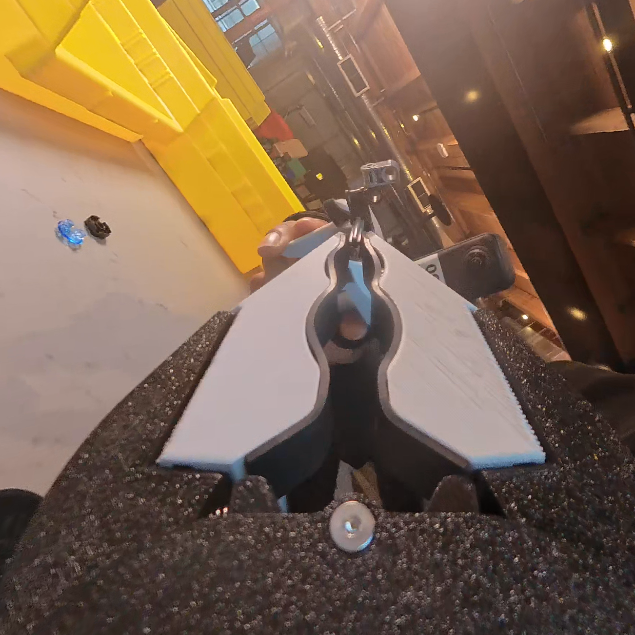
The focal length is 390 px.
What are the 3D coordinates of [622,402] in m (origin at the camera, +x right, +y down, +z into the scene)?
(0.270, 0.073, 0.323)

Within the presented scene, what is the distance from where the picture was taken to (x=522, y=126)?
3451 mm

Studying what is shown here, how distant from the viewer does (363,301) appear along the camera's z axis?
18.6 centimetres

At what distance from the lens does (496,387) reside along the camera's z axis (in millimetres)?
75

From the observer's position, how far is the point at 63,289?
216 millimetres

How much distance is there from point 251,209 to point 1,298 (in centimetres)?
32.2

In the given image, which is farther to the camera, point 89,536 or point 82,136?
point 82,136

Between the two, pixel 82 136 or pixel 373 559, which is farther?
pixel 82 136

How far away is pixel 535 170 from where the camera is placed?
3595mm

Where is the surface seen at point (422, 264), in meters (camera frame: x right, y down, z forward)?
(0.087, -0.044, 0.304)

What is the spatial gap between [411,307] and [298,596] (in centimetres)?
6.4

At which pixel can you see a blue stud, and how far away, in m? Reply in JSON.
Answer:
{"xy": [69, 229], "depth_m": 0.243}

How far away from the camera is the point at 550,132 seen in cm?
340.4

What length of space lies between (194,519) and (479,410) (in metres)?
0.05

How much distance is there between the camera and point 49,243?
0.747 ft

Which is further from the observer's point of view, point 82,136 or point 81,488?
point 82,136

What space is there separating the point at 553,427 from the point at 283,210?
0.44 meters

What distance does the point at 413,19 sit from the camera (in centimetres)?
338.3
